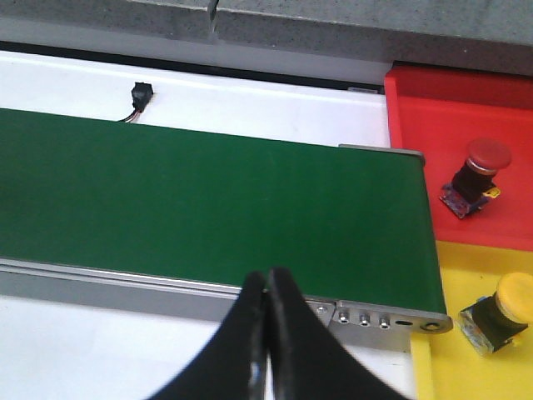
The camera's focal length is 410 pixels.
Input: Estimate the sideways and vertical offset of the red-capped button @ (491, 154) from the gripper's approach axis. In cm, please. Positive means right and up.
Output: [+19.7, -2.8]
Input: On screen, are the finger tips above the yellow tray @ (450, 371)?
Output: yes
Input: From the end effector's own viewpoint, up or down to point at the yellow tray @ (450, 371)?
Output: down
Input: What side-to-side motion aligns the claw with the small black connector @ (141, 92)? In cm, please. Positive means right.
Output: -15.3
